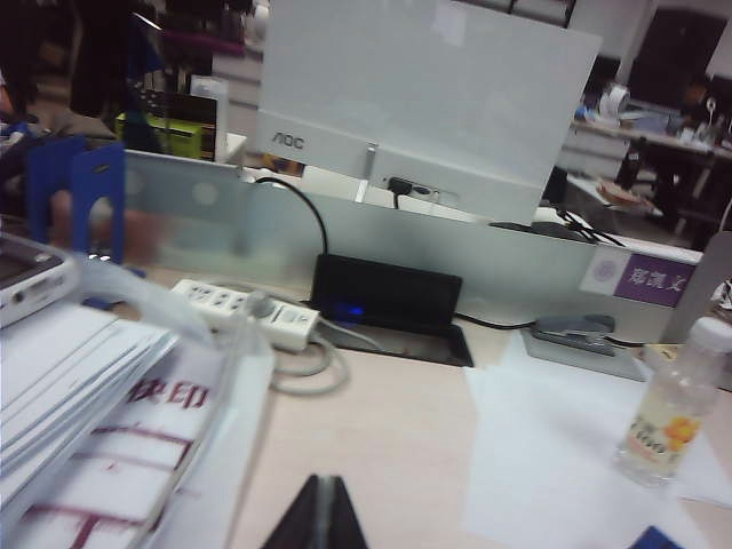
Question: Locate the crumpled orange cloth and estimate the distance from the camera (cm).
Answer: crumpled orange cloth not visible

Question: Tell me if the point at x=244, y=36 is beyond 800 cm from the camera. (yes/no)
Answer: no

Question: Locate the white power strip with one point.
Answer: x=247, y=310

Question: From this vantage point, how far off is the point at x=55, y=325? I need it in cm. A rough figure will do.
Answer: 51 cm

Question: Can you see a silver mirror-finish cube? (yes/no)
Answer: no

